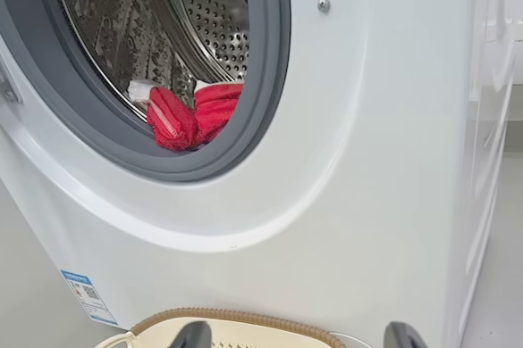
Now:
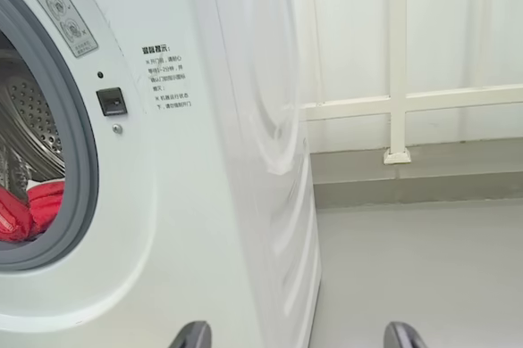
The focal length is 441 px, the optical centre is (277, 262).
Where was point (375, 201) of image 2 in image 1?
out of view
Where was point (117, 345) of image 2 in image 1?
[271, 277]
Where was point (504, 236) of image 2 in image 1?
out of view
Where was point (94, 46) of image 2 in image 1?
out of view
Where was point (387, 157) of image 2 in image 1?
out of view
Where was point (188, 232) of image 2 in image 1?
[389, 152]
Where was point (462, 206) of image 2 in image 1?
out of view
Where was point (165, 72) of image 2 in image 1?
out of view
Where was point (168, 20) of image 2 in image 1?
out of view
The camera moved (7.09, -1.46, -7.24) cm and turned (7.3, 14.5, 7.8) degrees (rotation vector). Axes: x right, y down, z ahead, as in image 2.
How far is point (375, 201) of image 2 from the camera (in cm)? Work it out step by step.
Same point in image 1: out of view, so can't triangulate
Depth ≈ 110.1 cm
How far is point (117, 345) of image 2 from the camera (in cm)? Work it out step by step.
Same point in image 1: (271, 277)
Lens distortion: small
Without the rotation = (271, 277) rotated by (-7.3, -14.5, -7.8) degrees = (162, 344)
Parallax in x = 162 - 117 = 45 px
Pixels from centre = 162 - 277 = -115 px
Depth = (focal length · move right - pixels from centre · move ahead) / parallax = (441 · 7.09 - (-115) · (-7.24)) / 45 = (3126.69 - 832.6) / 45 = 2294.09 / 45 = 51.0 cm
